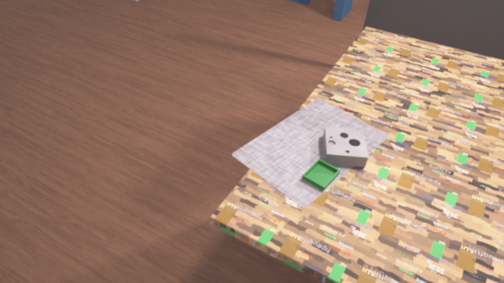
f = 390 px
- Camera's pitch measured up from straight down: 48°
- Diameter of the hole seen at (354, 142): 3.1 cm
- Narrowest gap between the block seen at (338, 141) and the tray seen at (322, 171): 0.8 cm
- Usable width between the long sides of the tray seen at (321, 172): 5.6 cm
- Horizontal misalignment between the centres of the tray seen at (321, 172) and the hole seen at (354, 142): 13.6 cm
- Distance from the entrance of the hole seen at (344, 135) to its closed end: 1.3 cm
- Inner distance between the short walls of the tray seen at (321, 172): 7.0 cm
